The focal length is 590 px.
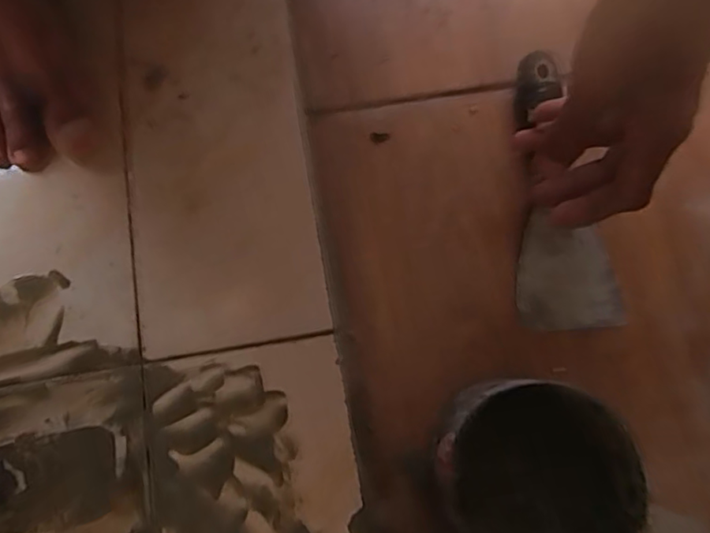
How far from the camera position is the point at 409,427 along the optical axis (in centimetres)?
40.2

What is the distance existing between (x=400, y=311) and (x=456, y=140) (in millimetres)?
135

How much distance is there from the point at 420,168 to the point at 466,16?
0.443ft

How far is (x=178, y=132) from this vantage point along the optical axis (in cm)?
39.6

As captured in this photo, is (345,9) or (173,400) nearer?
(173,400)

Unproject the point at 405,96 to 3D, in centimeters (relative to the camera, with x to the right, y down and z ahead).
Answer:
(3.8, -13.0, 44.5)

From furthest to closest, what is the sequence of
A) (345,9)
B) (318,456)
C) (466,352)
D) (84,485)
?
(345,9)
(466,352)
(318,456)
(84,485)

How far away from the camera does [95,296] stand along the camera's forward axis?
0.373 meters

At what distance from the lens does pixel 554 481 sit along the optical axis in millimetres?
385

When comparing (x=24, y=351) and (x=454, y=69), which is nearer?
(x=24, y=351)

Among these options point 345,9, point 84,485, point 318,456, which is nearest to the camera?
point 84,485

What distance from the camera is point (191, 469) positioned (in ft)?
1.164

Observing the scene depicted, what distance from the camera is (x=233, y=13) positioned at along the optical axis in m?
0.417

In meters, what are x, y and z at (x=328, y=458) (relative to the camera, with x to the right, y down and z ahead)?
(-0.016, 0.112, 0.356)

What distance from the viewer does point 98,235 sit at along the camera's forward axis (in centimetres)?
38.1

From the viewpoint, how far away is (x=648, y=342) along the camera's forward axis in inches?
16.26

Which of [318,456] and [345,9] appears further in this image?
[345,9]

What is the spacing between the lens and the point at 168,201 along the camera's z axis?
1.270 feet

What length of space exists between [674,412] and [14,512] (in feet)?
1.297

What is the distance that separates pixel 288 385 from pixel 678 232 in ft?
0.981

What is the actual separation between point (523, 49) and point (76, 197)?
34.5cm

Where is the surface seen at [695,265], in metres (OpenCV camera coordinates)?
(0.241, -0.002, 0.427)
